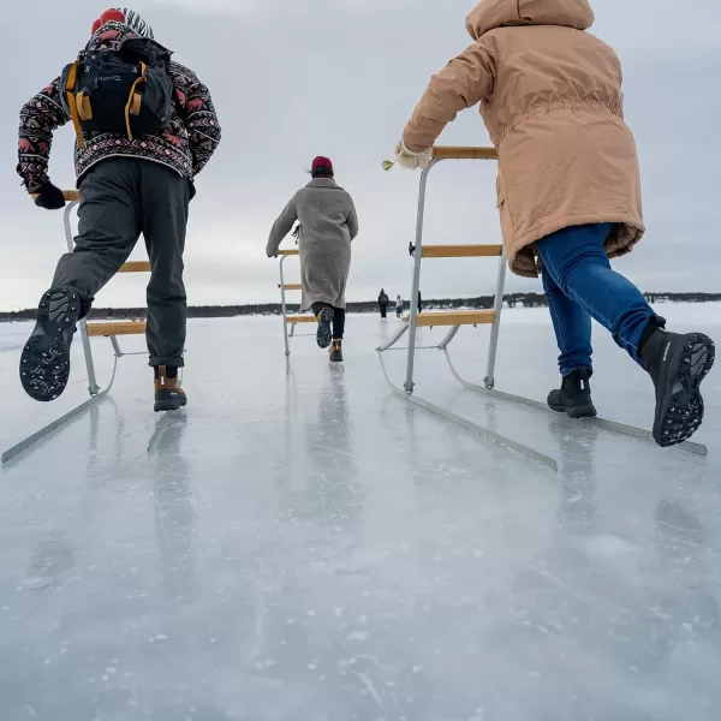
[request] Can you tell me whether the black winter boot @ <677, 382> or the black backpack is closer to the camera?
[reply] The black winter boot
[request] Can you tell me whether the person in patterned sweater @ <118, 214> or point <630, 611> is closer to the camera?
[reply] Point <630, 611>
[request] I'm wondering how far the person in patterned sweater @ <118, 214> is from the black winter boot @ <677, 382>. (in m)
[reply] 2.0 m
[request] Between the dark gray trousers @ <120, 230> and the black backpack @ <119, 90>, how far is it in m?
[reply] 0.5 m
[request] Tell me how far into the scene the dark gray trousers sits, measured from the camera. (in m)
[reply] 3.2 m
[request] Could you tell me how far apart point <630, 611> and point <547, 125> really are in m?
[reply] 1.6 m
